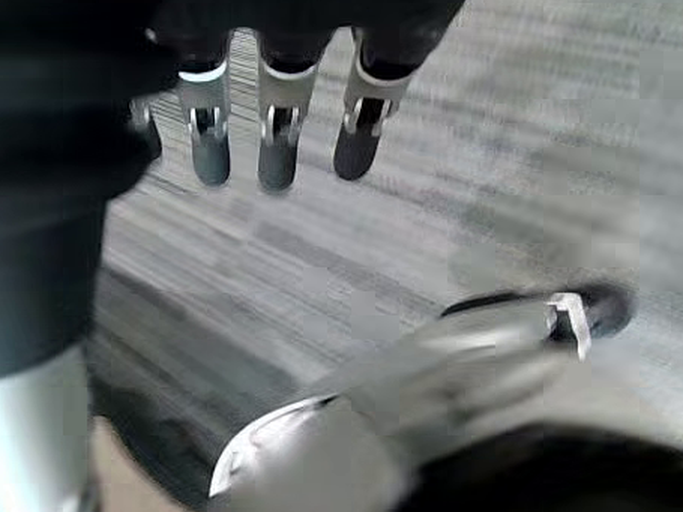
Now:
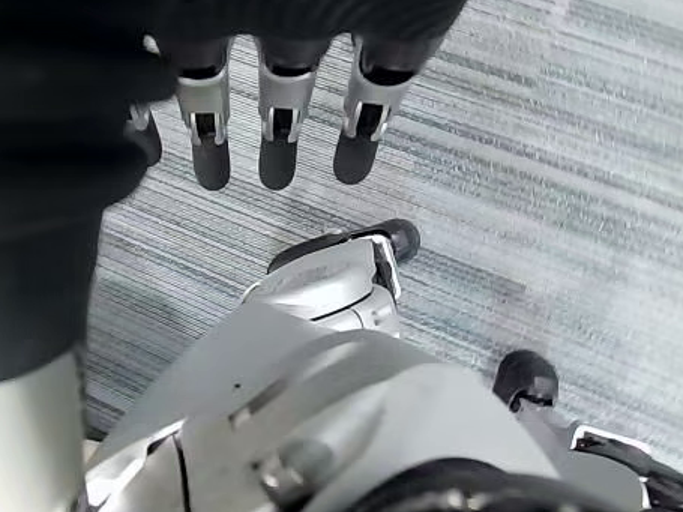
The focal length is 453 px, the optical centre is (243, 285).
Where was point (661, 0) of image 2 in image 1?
out of view
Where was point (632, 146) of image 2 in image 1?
out of view
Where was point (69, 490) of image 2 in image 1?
on the gripper
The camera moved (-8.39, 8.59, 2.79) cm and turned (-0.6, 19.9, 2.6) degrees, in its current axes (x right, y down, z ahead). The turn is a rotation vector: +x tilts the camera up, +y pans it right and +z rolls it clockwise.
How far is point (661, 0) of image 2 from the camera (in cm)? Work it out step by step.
Same point in image 1: out of view, so can't triangulate
Depth: about 48.5 cm
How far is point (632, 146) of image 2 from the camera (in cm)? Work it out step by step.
Same point in image 1: out of view, so can't triangulate
Depth: about 51.2 cm
